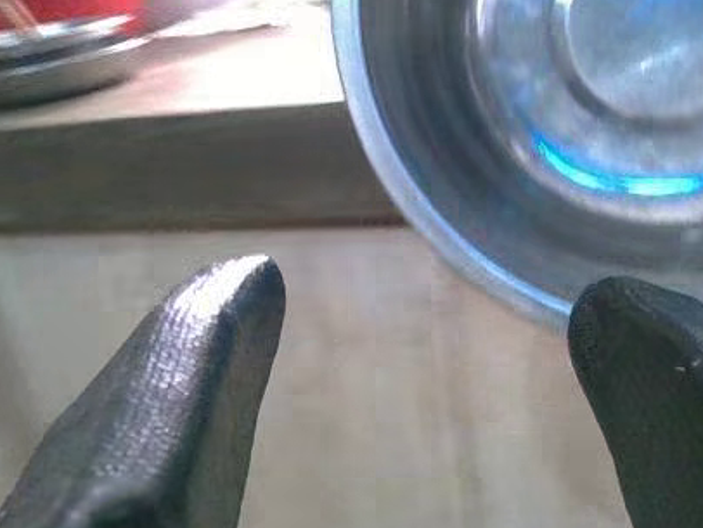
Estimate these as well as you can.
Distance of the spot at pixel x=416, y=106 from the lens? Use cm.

Maybe 18.6 centimetres.

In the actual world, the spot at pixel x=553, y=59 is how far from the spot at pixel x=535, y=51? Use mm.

Just about 6 millimetres.

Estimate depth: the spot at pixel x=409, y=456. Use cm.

Around 54.6 centimetres.

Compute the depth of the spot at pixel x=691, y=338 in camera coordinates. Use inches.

2.9 inches from the camera.

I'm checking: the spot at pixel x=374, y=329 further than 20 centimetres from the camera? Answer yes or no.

Yes

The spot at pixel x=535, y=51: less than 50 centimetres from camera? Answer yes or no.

Yes

